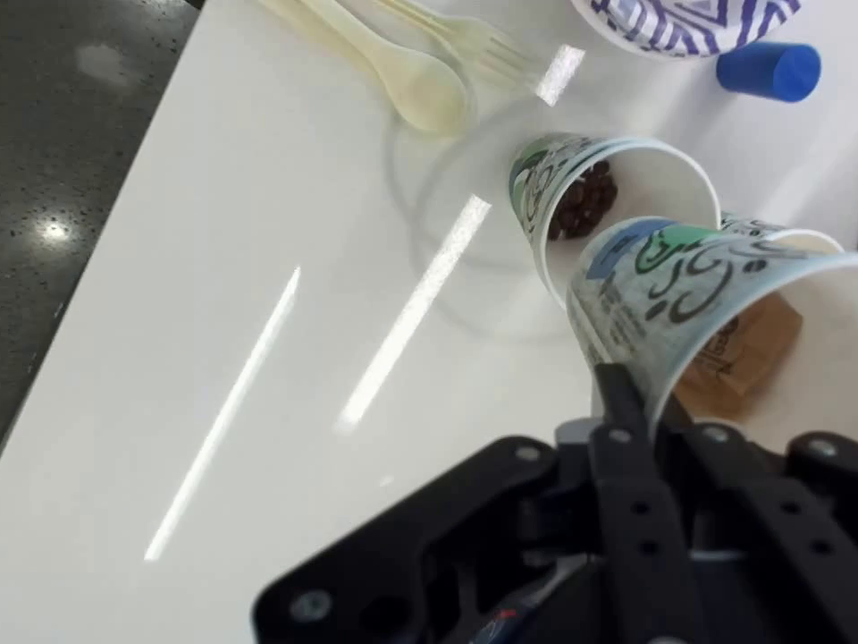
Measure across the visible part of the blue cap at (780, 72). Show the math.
Actual span ≈ 6.3 cm
Opposite edges: (715, 67), (820, 75)
Span in pixels = √((820 - 715)² + (75 - 67)²) = 105 px
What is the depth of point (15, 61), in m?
1.017
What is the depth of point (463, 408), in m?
0.458
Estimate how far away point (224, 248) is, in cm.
37.5
